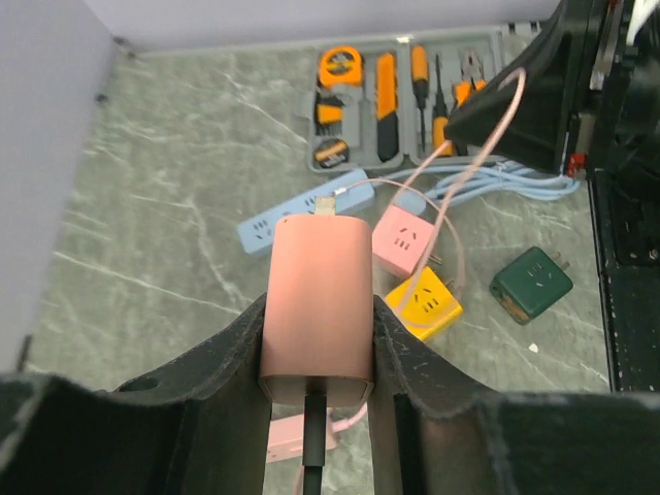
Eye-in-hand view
Which is closer: the point at x=275, y=208, the point at x=286, y=243? Answer: The point at x=286, y=243
Tell me the distance from the viewpoint to the pink plug at x=317, y=278. A rough figure will do. Say it as you would aloud. Answer: Eleven centimetres
the depth at the point at x=278, y=257? A rough figure will do. Say it as you would aloud. Answer: Twelve centimetres
Of the two, the point at x=414, y=152 and the point at x=520, y=384, which is closest to the camera? Answer: The point at x=520, y=384
What depth would a depth sensor at the camera report for the point at x=143, y=337? A rough figure will do. Say it as you would aloud. Answer: Fifty-six centimetres
Range to the point at x=447, y=282? A rough figure will do. Say it as you would aloud. Answer: Fifty-one centimetres
